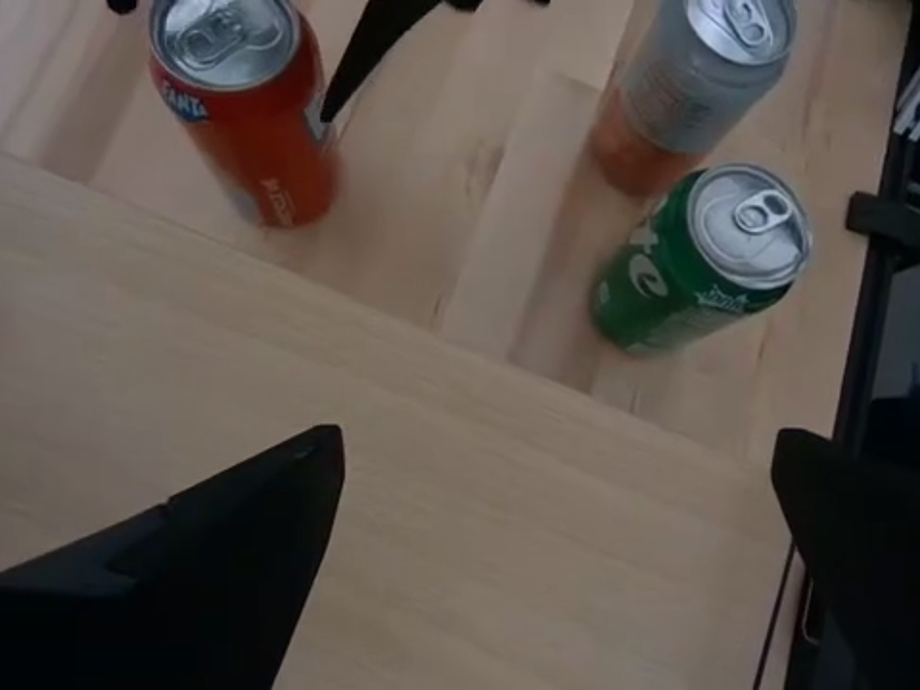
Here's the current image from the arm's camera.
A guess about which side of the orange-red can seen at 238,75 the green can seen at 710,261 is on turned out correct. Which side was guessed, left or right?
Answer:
right
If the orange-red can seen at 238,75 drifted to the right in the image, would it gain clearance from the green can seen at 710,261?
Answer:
no
